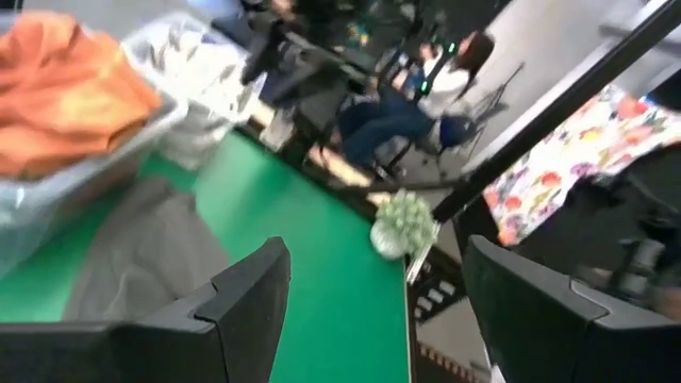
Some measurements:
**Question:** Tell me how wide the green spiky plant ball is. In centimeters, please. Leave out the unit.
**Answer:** 11.1

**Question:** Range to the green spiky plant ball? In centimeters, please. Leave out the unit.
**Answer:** 83.9

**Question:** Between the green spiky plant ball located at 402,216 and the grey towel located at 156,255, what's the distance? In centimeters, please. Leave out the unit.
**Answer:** 55.0

